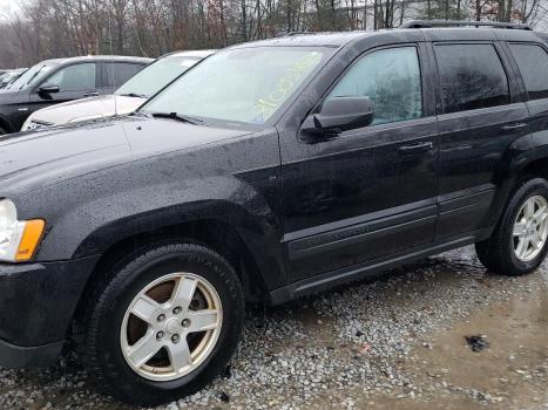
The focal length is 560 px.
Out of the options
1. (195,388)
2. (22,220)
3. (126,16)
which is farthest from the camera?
(126,16)

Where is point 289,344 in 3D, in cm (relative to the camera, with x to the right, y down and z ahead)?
(9, 86, 347)

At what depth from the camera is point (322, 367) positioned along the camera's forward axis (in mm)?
3208

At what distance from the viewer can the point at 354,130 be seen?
10.8 feet

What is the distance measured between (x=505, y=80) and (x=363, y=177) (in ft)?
5.32

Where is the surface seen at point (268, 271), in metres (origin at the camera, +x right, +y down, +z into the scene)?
(-0.03, 0.36, 3.05)

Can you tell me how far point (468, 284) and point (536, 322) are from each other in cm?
71

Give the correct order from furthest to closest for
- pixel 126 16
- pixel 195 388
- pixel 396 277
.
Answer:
pixel 126 16, pixel 396 277, pixel 195 388

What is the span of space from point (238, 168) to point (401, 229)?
4.18 feet

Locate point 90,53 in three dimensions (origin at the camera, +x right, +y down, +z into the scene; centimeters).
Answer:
(-389, -323, 1196)

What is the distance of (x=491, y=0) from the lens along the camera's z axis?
34831 millimetres

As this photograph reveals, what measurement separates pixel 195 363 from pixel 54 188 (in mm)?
1140

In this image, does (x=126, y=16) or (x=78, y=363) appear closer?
(x=78, y=363)

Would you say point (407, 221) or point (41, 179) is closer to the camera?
point (41, 179)

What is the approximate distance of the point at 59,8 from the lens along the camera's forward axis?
55672 mm

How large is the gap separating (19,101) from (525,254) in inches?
292

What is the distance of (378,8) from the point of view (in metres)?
39.3

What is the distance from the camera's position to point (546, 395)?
9.76 ft

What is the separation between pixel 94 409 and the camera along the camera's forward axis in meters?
2.81

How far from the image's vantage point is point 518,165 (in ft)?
13.6

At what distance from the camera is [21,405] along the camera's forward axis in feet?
9.29

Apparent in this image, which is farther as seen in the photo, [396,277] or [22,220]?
[396,277]

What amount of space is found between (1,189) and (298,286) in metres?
1.63
